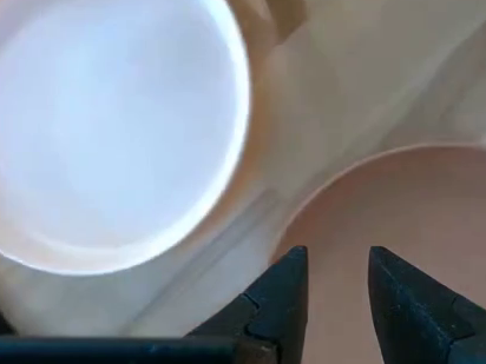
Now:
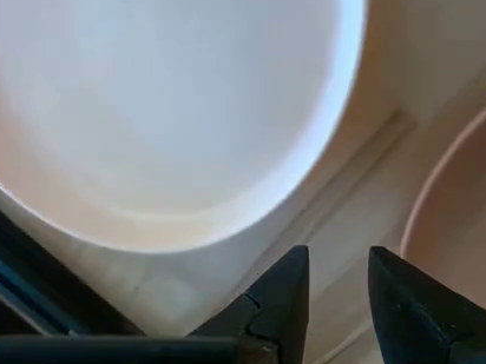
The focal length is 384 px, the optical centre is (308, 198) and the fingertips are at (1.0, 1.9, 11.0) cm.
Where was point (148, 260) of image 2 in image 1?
[63, 283]
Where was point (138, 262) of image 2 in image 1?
[54, 284]
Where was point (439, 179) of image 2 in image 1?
[296, 222]
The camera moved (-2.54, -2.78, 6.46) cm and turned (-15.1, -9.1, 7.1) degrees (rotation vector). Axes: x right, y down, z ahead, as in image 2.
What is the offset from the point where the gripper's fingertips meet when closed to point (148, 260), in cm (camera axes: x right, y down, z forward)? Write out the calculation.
Match in image 1: (63, 283)
Lens distortion: small
Corrected for the turn = (63, 283) rotated by (15.1, 9.1, -7.1) degrees = (152, 201)
Disparity in y = 201 - 260 = -59 px
Pixels from centre = 201 - 198 = 3 px
Depth = (focal length * move down - pixels from centre * move ahead) / disparity = (384 * (-2.78) - 3 * 6.46) / (-59) = (-1067.52 - 19.38) / (-59) = -1086.9 / (-59) = 18.4 cm
Right of the camera = (x - centre x) * depth / focal length = (148 - 308) * 18.4 / 384 = -7.7 cm
Down from the camera = (y - centre y) * depth / focal length = (260 - 198) * 18.4 / 384 = 3.0 cm
Offset = (right, down, depth) - fingertips = (-7.7, 3.0, 18.4) - (1.0, 1.9, 11.0) = (-8.7, 1.1, 7.4) cm
Would closing now pinch that exact spot? no
